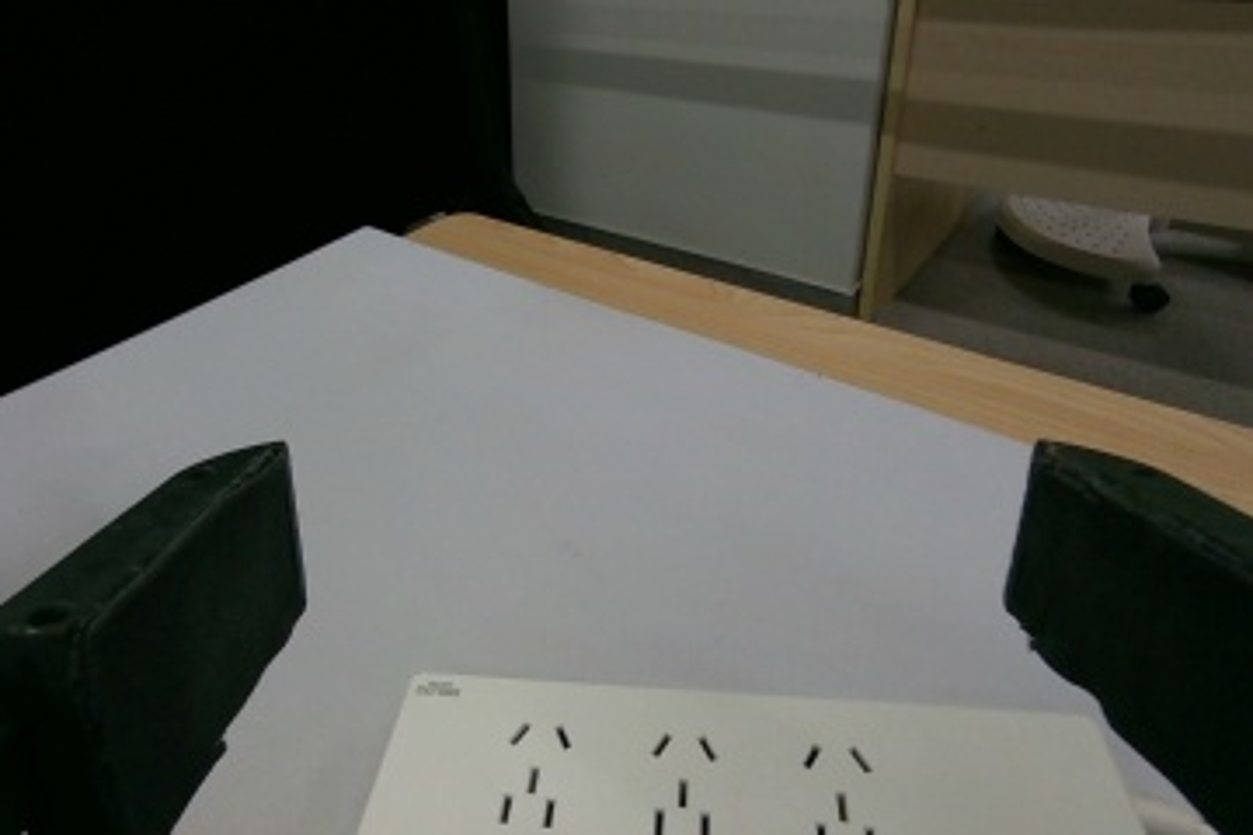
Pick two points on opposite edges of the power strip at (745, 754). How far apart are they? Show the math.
Actual span ≈ 20.9 cm
Edge pixels: (388, 754), (1108, 754)
Apparent span = 1108 - 388 = 720 px
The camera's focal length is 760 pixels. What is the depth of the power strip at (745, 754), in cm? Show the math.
Depth = focal length · actual span / apparent span = 760 · 20.9 / 720 = 22.1 cm
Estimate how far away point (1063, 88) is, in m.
1.146
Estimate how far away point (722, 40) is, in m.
1.396
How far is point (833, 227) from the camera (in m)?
1.465
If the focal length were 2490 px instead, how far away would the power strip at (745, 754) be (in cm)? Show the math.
Depth = focal length · actual span / apparent span = 2490 · 20.9 / 720 = 72.3 cm
